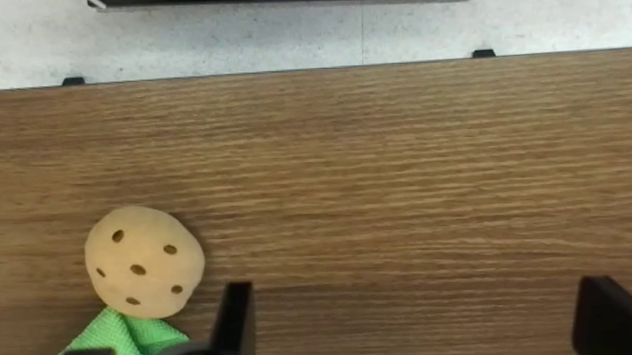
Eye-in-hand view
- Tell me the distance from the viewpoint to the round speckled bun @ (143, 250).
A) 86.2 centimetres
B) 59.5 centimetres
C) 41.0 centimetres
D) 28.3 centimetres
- D
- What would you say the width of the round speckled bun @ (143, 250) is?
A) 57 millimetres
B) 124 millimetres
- A
